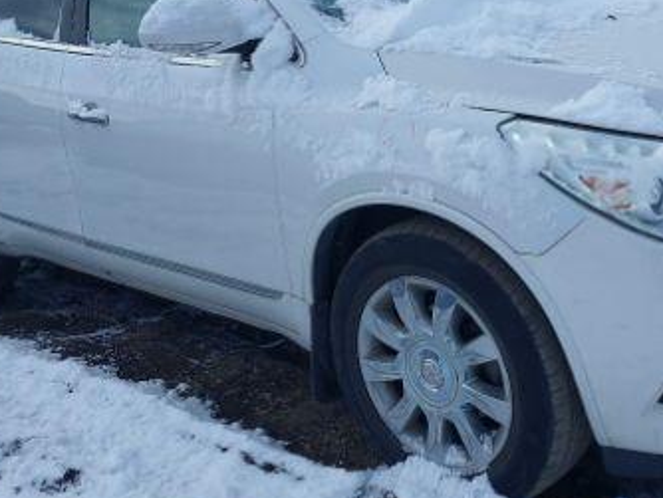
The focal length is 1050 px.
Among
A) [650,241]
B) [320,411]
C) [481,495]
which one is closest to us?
[650,241]

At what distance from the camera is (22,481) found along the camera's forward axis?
3.26m

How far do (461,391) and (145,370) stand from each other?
166 centimetres

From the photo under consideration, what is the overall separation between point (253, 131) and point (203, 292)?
2.29ft

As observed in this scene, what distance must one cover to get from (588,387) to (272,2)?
1446mm

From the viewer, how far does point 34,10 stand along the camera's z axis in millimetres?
4127

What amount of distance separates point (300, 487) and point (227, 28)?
4.27 ft

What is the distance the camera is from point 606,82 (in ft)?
7.91

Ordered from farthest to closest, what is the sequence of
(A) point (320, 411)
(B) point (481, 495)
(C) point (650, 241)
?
(A) point (320, 411) > (B) point (481, 495) > (C) point (650, 241)

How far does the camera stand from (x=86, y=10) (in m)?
3.82

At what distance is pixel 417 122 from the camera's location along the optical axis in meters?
2.61

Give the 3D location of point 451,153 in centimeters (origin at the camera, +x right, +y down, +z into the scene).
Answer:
(29, -23, 252)

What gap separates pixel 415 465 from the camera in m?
2.87

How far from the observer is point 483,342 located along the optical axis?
2.61 meters

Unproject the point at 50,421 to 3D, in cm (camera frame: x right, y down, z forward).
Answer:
(-94, 58, 364)

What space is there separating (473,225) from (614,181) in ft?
1.18

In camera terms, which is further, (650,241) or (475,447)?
(475,447)

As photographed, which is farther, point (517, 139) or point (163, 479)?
point (163, 479)

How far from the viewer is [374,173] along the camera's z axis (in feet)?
8.84

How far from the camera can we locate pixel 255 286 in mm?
3246

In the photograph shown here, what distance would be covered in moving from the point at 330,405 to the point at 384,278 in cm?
88

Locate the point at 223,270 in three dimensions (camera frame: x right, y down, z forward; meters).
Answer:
(-0.33, 0.07, 3.33)
